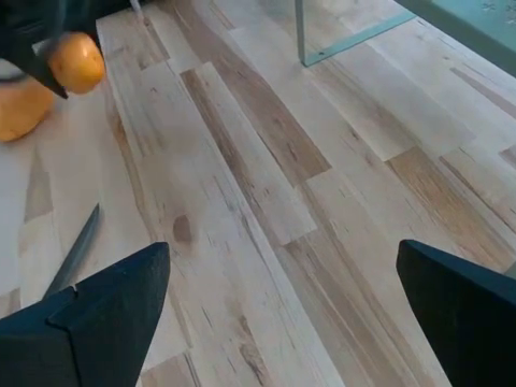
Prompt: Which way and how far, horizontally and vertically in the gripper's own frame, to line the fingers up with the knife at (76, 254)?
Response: left 0.179 m; down 0.109 m

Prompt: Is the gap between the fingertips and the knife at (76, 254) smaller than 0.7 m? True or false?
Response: true

